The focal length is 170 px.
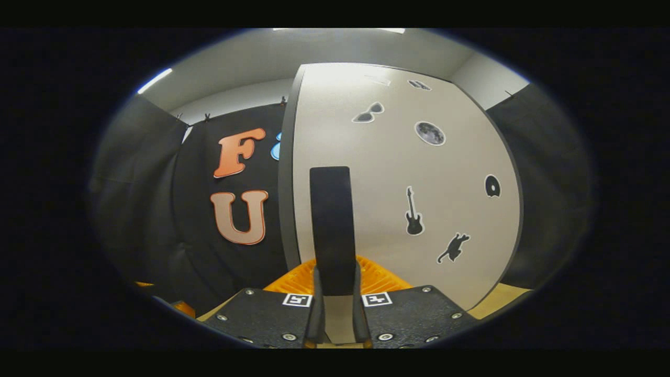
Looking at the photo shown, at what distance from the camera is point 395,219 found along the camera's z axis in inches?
6.56

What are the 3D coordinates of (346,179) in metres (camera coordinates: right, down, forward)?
(0.008, -0.012, 0.129)

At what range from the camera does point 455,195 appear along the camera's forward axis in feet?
0.561

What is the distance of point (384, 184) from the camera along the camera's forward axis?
0.176 metres

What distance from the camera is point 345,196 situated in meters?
0.128

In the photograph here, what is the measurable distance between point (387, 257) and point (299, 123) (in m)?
0.211

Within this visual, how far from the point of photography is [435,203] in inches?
6.68

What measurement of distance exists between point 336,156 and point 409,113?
0.141 m

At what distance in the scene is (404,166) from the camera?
0.181m

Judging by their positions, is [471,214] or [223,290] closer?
[471,214]

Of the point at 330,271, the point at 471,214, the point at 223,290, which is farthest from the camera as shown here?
the point at 223,290

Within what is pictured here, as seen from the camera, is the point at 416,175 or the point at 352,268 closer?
the point at 352,268

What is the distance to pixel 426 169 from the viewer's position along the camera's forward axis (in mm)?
180

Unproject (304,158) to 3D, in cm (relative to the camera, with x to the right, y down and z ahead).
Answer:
(-3.5, -4.4, 18.3)

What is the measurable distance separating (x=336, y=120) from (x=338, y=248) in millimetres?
175

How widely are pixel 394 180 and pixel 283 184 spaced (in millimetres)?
122

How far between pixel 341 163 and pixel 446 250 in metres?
0.173

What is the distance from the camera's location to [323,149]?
18.7cm

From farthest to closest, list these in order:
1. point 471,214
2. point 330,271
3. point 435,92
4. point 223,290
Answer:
1. point 223,290
2. point 435,92
3. point 471,214
4. point 330,271

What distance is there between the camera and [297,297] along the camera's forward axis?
0.223ft

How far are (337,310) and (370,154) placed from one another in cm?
20.1

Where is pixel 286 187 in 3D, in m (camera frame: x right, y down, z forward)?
(-0.054, -0.007, 0.174)
